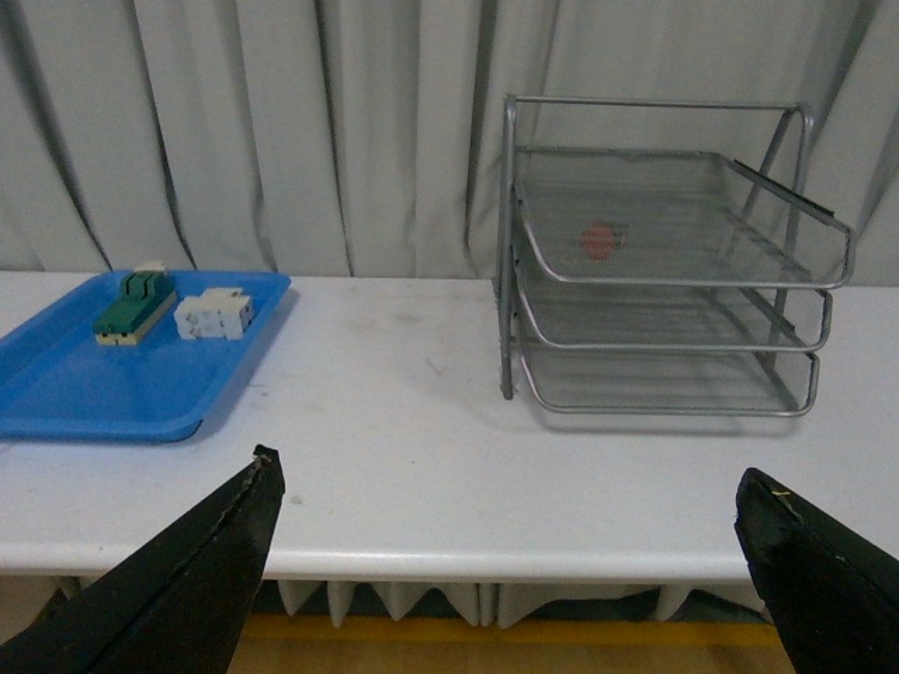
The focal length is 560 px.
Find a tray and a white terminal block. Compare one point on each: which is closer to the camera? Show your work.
Tray: at (84, 388), depth ≈ 55.8 cm
White terminal block: at (215, 312), depth ≈ 61.8 cm
Depths: 55.8 < 61.8
Answer: tray
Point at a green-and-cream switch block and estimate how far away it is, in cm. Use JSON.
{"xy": [134, 306], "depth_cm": 63.7}
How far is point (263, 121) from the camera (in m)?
0.650
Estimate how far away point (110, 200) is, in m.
0.718
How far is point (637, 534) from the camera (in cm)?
41.0
